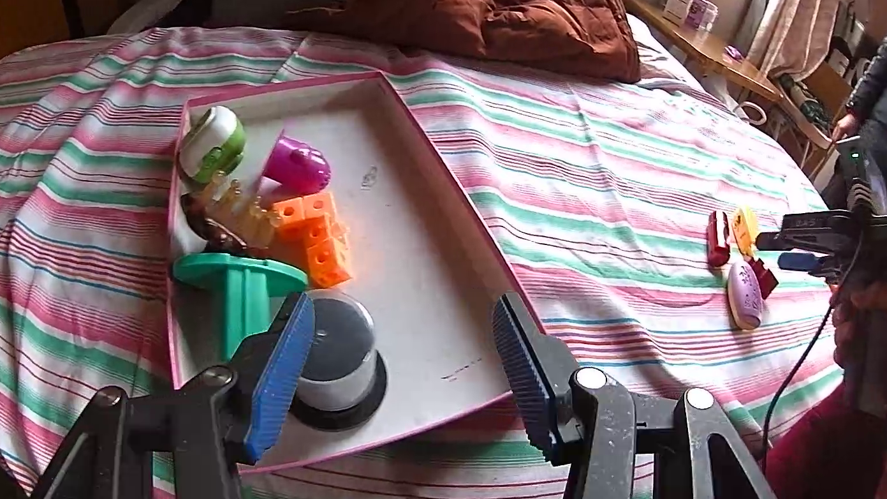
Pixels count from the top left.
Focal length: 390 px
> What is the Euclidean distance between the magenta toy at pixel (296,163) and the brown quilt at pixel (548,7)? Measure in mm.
~447 mm
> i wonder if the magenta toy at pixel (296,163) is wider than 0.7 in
Yes
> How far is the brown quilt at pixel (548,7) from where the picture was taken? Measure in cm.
~49.2 cm
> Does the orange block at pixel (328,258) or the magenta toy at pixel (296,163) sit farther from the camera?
The magenta toy
